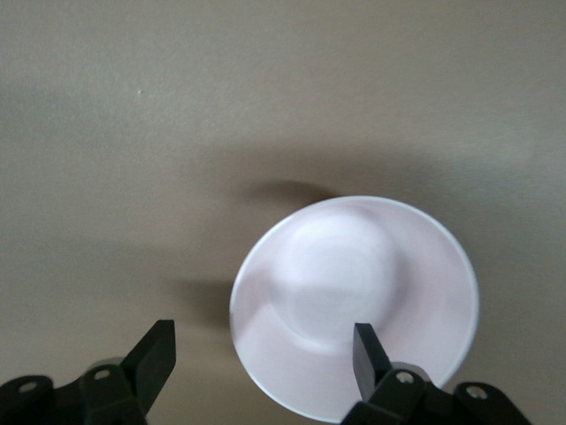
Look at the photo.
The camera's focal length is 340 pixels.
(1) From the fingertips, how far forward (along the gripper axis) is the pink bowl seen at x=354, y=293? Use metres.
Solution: The pink bowl seen at x=354, y=293: 0.040 metres.
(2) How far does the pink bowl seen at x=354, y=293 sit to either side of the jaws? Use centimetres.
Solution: My estimate is 5.1 centimetres right.
